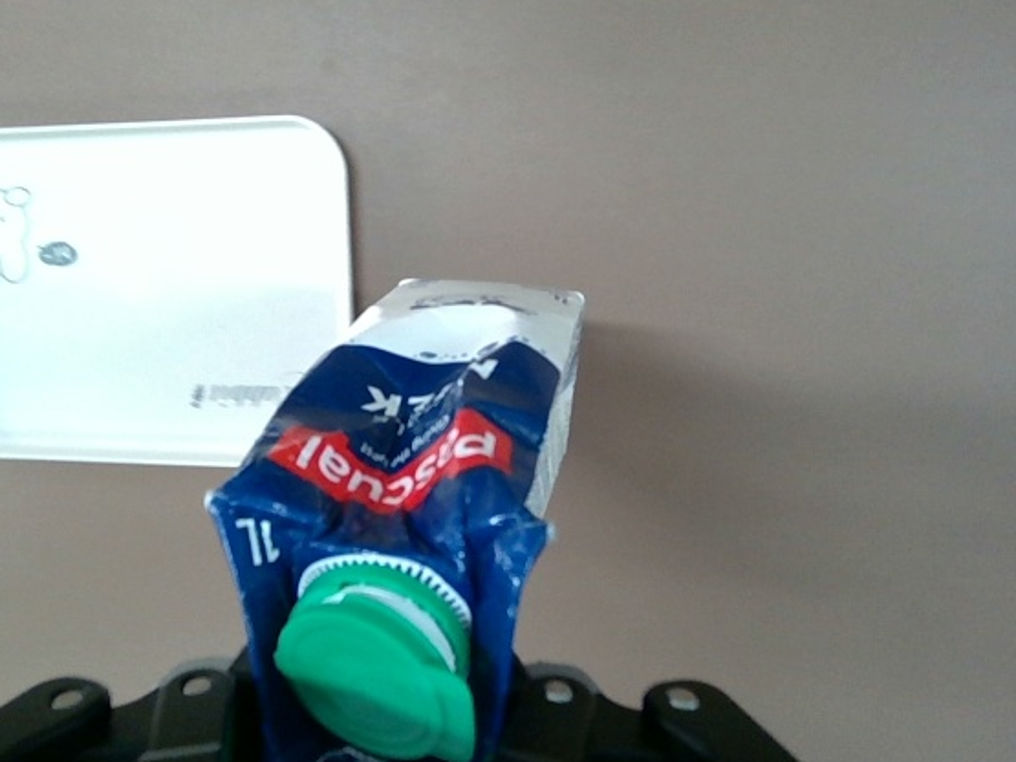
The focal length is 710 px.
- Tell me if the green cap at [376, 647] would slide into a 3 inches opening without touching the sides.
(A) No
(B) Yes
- B
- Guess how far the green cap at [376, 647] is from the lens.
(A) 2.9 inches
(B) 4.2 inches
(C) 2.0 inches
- B
